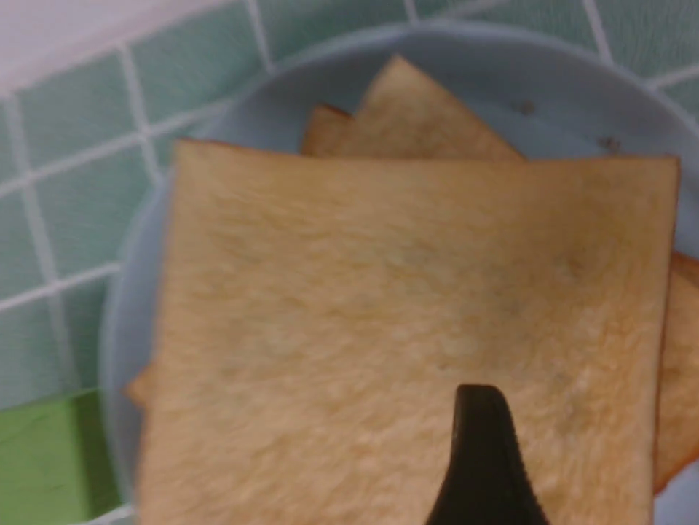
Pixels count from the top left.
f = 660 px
The distance from the camera to the point at <600, 249> is 0.147 metres.
From the viewpoint of this photo, the point at <126, 171> is 0.241 metres away.
From the viewpoint of this photo, the point at <96, 234> is 0.243 metres away.
Measured point to point, the point at <96, 234> and the point at <56, 407> are 0.070 metres apart.
